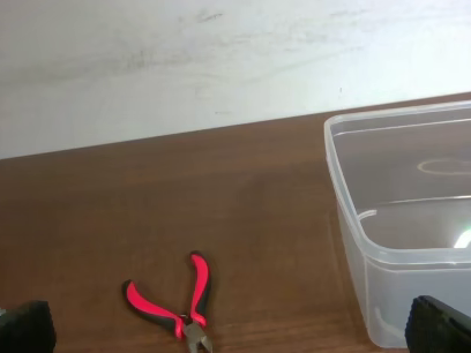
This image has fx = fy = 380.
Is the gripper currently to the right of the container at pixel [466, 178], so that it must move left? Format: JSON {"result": false}
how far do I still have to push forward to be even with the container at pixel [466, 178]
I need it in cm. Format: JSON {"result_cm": 25.9}
